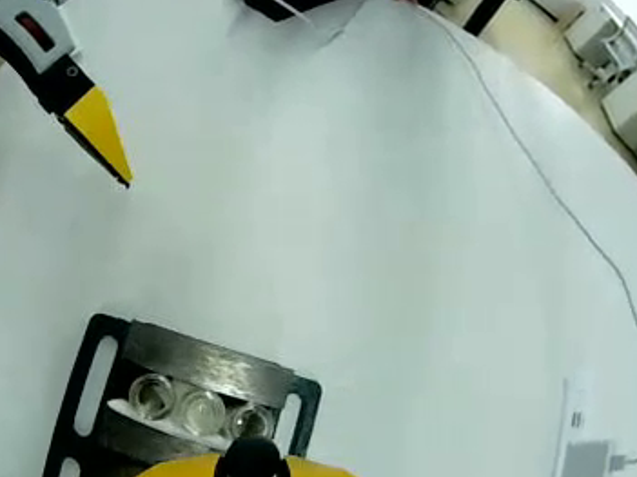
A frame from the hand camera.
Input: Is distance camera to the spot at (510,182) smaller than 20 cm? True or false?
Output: False
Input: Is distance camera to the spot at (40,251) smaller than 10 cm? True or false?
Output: False
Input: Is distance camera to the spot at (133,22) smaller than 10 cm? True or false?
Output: False
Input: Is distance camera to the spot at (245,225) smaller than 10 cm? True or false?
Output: False
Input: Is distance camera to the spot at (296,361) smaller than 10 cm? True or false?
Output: False
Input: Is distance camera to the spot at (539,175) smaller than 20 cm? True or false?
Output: False
